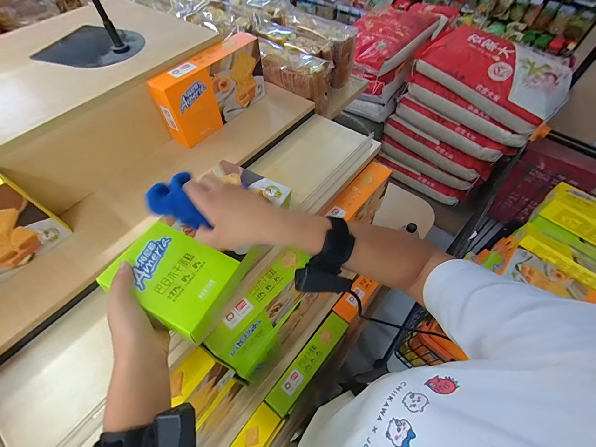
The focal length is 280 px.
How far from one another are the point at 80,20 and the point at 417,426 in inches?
39.09

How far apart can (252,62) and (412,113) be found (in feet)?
4.112

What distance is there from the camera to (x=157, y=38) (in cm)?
59.7

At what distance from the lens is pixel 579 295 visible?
61.1 cm

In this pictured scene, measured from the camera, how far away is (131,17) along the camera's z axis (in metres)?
0.619

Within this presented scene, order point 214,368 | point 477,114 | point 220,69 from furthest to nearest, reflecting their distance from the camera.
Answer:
point 477,114 > point 220,69 > point 214,368

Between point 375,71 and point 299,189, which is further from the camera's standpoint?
point 375,71

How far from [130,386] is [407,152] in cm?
188.4

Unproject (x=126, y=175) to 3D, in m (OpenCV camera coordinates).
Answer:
(-0.359, -0.100, 0.577)

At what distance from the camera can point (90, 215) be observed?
1.728 ft

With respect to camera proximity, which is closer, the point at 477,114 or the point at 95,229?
the point at 95,229

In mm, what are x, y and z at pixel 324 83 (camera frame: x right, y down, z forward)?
(70, -372, 733)

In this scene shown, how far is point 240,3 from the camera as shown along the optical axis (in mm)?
966

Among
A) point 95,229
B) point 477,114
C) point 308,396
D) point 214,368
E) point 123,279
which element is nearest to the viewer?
point 123,279

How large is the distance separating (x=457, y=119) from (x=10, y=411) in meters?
1.810

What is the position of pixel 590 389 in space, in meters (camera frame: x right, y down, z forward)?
(0.176, 0.100, 0.166)

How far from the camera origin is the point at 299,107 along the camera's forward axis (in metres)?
0.697

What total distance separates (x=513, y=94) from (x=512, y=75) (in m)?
0.090

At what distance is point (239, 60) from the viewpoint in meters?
0.618

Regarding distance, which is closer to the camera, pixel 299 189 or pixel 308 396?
pixel 299 189

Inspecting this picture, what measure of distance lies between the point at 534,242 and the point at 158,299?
832mm

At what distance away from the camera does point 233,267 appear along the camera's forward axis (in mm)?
363

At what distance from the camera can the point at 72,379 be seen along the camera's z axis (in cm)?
39.0
